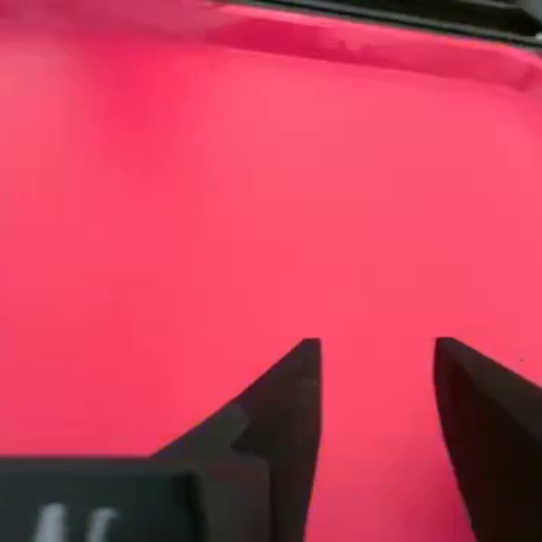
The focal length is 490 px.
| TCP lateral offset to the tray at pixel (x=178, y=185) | Left by 9.3 cm. |
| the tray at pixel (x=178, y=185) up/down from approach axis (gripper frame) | Up by 0.7 cm. |
